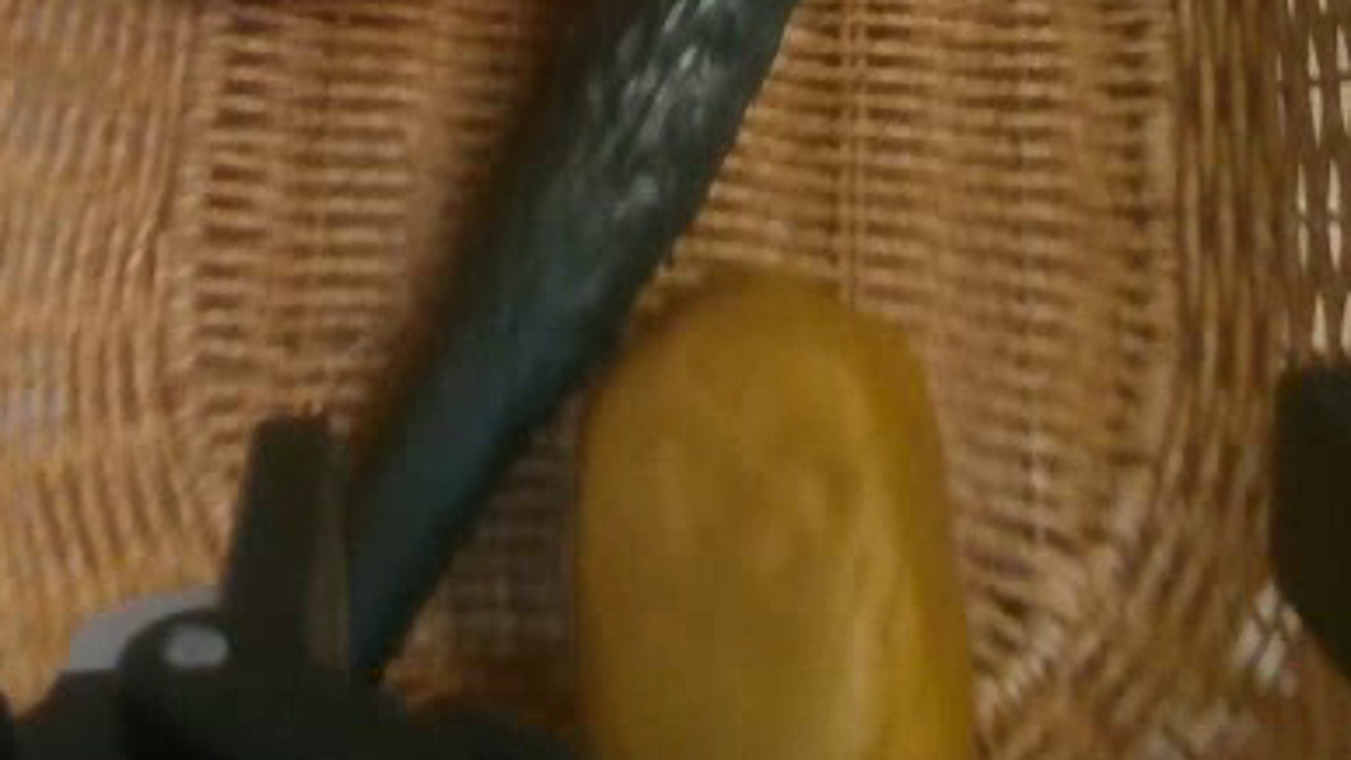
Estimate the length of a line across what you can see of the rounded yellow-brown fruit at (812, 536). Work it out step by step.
Physical size ≈ 5.2 cm
Opposite edges: (578, 564), (947, 520)
Size in the image = √((947 − 578)² + (564 − 520)²) = 372 px
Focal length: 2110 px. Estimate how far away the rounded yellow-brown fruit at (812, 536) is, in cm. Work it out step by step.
Distance from the camera = focal length × physical size ÷ size in the image = 2110 × 5.2 ÷ 372 = 29.5 cm
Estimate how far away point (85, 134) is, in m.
0.366
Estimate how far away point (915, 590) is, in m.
0.286
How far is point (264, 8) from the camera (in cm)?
38.3
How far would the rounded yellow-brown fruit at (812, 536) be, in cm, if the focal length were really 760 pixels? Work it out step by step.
Distance from the camera = focal length × physical size ÷ size in the image = 760 × 5.2 ÷ 372 = 10.6 cm
